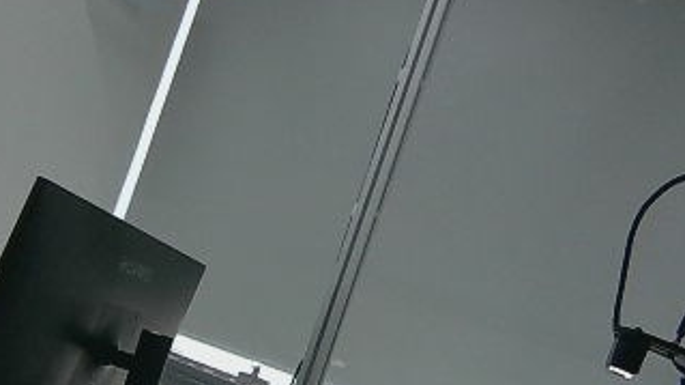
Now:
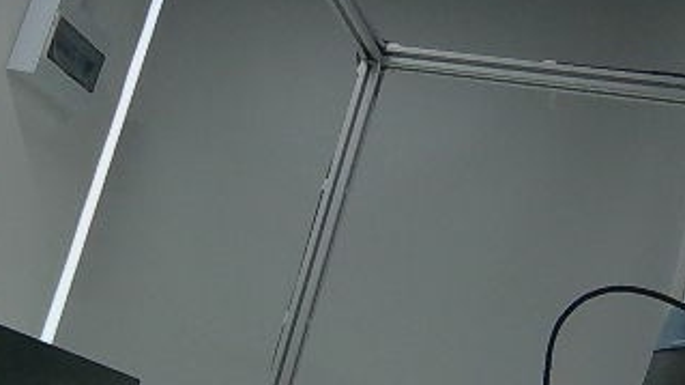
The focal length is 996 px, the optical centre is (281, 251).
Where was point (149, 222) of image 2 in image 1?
[215, 122]
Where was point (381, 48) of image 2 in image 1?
out of view
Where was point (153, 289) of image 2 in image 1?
[217, 189]
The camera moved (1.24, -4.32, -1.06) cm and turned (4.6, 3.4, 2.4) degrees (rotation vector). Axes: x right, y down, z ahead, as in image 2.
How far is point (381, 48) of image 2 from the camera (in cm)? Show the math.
Match in image 1: out of view, so can't triangulate
Estimated depth ≈ 153.2 cm
